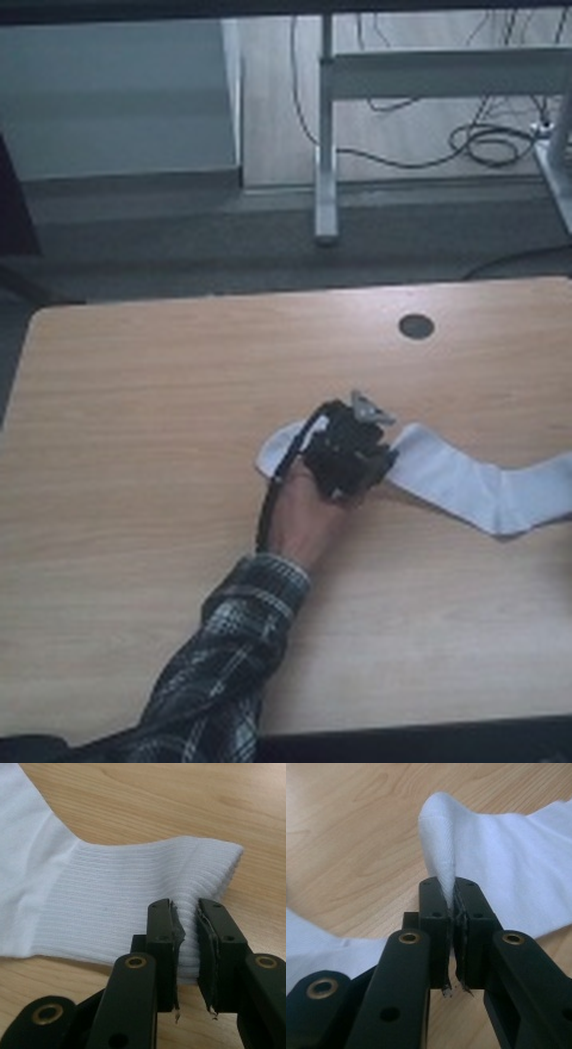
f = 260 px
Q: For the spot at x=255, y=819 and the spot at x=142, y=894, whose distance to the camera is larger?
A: the spot at x=255, y=819
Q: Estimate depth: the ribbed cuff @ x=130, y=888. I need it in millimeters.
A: 139 millimeters
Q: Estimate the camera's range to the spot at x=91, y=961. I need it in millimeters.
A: 125 millimeters
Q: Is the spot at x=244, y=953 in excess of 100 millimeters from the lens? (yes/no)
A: no
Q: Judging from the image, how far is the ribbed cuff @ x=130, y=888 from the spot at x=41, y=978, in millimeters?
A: 67 millimeters
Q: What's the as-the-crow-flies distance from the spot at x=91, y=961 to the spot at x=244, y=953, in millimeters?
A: 76 millimeters
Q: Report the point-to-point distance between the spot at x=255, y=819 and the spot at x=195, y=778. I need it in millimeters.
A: 54 millimeters
